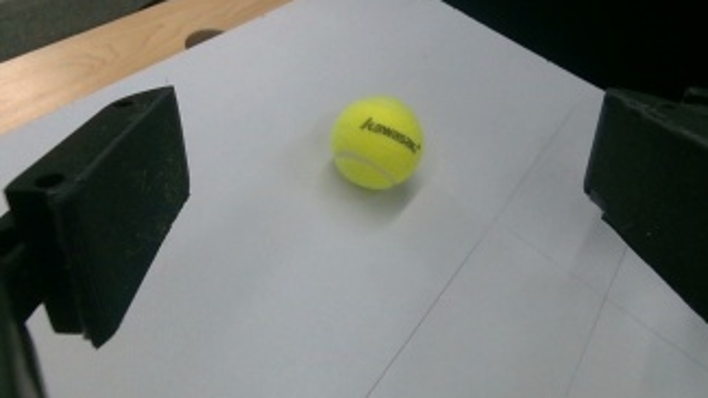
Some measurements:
the table ball at [380, 144] width (cm):
6
the table ball at [380, 144] distance to camera (cm):
32
